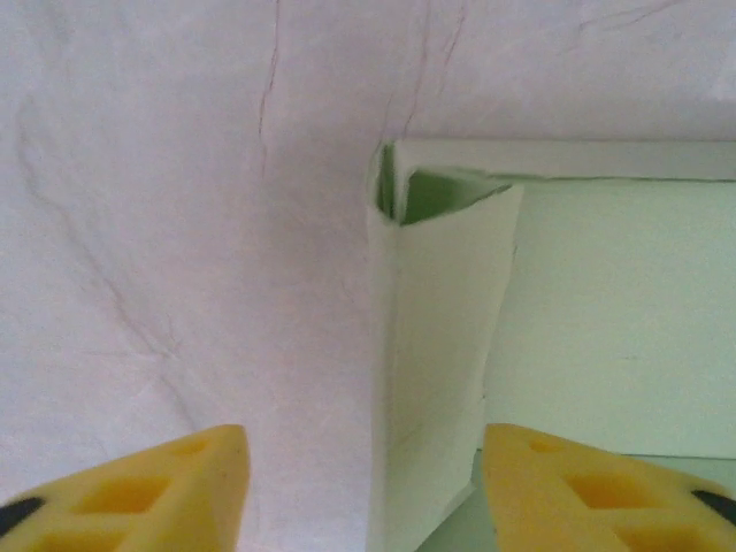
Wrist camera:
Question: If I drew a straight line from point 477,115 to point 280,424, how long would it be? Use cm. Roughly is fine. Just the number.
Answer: 11

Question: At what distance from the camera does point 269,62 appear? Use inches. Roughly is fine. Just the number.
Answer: 4

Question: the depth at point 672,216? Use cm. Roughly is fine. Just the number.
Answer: 11

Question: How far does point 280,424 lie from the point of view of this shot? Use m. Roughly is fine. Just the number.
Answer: 0.15

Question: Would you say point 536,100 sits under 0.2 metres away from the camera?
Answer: Yes

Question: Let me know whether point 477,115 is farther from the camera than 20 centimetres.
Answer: No

